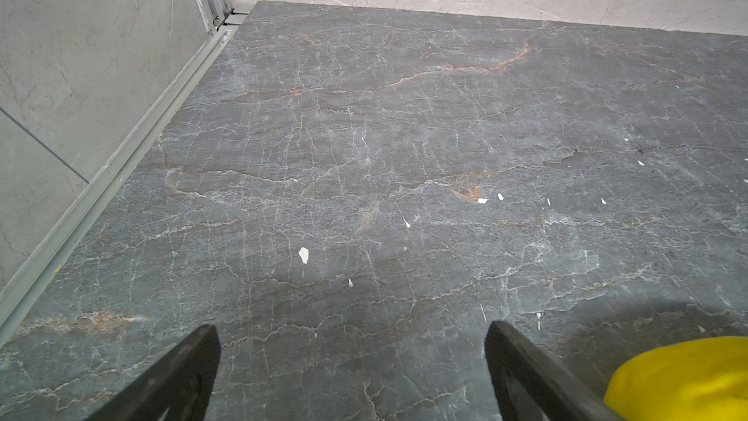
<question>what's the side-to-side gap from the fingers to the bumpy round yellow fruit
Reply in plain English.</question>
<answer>Roughly 12.2 centimetres right for the bumpy round yellow fruit.</answer>
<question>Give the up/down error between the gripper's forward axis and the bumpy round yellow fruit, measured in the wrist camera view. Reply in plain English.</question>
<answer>You need 2.2 centimetres down.</answer>
